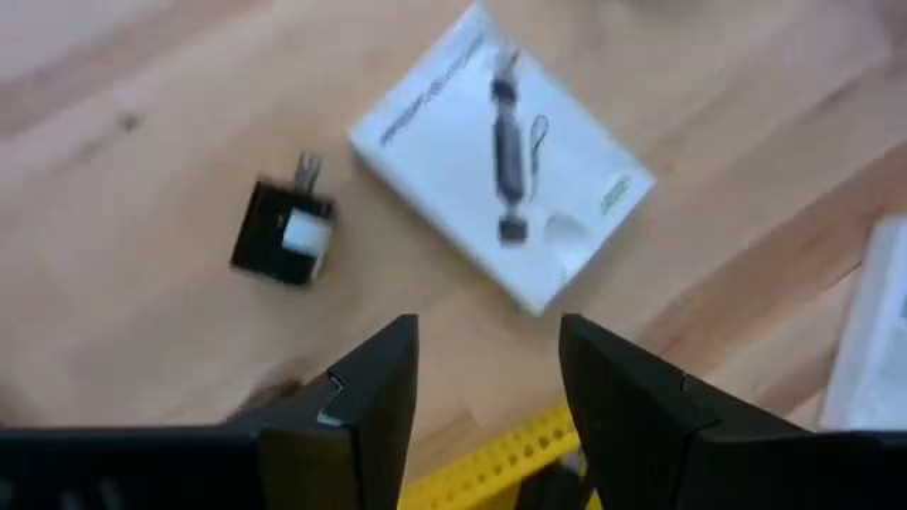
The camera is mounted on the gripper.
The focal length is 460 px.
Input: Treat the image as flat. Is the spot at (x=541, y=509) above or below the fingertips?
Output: In the image, the spot at (x=541, y=509) is below the fingertips.
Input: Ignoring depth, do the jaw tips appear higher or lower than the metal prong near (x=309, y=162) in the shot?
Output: In the shot, the jaw tips appear lower than the metal prong near (x=309, y=162).
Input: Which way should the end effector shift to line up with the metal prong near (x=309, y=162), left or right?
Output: I'd say left.
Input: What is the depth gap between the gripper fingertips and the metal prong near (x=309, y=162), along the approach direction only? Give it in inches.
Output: Looks like 4.6 inches.
